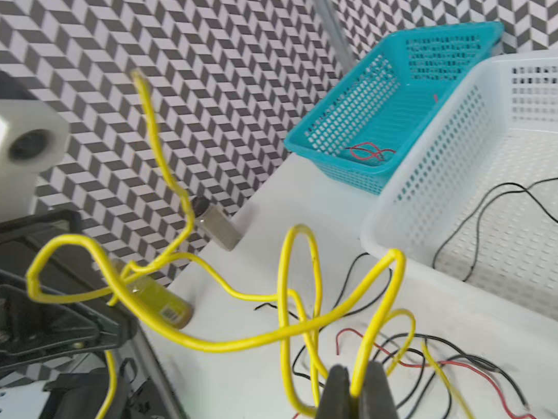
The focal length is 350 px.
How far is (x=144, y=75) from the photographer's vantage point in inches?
26.28

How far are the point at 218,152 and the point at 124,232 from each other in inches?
9.16

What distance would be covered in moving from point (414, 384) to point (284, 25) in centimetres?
72.0

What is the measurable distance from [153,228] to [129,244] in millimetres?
50

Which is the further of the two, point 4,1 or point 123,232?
point 123,232

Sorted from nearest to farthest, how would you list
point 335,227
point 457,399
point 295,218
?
point 457,399 → point 335,227 → point 295,218

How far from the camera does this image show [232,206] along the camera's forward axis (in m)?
0.83

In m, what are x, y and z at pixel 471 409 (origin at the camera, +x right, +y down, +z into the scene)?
(0.190, 0.184, 0.323)

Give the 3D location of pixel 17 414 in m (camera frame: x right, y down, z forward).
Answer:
(-0.250, 0.185, 0.403)

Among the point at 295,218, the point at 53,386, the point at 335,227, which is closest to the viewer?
the point at 53,386

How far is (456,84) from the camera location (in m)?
0.45

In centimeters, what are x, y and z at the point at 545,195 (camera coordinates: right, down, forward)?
(35.3, -1.6, 40.3)

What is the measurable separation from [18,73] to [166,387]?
495mm

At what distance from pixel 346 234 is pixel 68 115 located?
19.58 inches

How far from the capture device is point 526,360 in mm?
317

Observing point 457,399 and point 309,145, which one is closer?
point 457,399

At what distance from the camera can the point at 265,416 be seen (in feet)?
1.49

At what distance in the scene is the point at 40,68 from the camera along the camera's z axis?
0.59 m

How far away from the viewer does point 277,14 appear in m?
0.77

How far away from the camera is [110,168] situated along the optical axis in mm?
683

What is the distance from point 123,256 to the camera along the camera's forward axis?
2.427 feet

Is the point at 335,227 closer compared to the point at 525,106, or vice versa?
the point at 525,106

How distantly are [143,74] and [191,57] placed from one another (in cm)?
9.6
